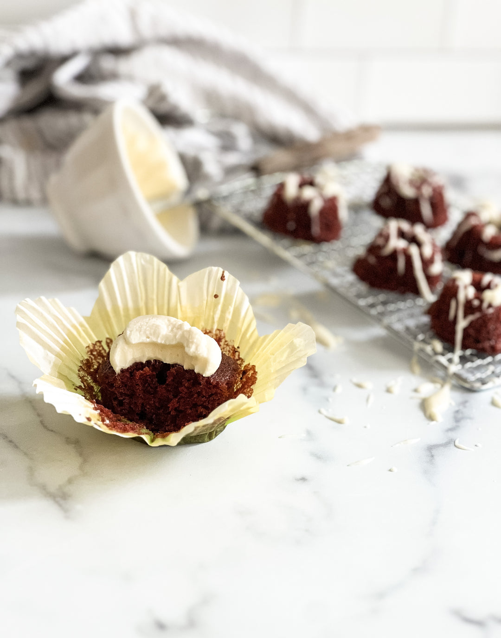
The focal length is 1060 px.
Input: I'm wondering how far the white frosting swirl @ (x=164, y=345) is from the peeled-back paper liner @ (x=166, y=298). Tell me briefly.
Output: Straight line: 4.1 cm.
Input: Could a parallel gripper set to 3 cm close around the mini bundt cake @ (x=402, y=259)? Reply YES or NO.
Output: NO
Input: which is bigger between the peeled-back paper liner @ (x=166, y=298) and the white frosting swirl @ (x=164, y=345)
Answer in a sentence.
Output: The peeled-back paper liner wins.
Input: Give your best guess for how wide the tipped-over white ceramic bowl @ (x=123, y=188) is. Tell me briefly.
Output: Something like 8.3 cm.
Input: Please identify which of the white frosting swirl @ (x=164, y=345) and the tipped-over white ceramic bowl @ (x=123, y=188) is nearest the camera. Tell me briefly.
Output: The white frosting swirl, by the look of it.
